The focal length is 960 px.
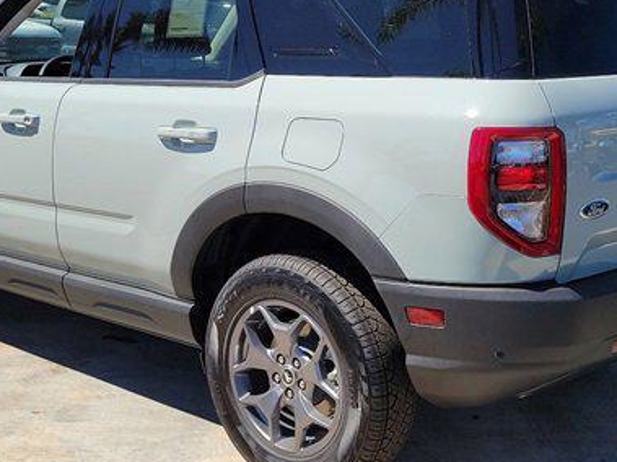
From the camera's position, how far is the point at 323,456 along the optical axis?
3229mm

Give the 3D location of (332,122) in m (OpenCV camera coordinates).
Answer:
(0.08, -0.34, 3.03)

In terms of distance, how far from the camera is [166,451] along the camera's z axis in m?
3.71

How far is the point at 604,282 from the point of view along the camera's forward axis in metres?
2.96

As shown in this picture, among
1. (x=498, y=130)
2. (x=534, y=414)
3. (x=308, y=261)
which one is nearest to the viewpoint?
(x=498, y=130)

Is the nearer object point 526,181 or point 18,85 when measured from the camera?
point 526,181

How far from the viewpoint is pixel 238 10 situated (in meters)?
3.41

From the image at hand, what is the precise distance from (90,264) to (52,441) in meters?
0.70

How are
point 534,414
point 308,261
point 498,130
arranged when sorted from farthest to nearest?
point 534,414, point 308,261, point 498,130

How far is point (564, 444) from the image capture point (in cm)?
381

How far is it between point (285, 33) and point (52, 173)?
1.25m

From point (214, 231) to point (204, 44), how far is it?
71 centimetres

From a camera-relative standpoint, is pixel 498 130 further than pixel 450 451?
No

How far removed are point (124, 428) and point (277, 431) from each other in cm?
82

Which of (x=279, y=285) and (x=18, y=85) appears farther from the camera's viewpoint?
(x=18, y=85)

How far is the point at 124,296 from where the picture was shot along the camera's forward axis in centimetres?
378

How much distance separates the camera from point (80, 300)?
3.96 metres

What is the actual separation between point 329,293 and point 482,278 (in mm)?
515

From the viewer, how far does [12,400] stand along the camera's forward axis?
416 cm

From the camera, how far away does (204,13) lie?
3570 mm

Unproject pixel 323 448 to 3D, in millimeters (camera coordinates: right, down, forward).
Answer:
(48, 718, 3235)

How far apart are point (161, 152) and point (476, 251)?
4.24 feet

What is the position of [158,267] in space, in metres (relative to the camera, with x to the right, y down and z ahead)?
(-0.56, 0.14, 3.62)
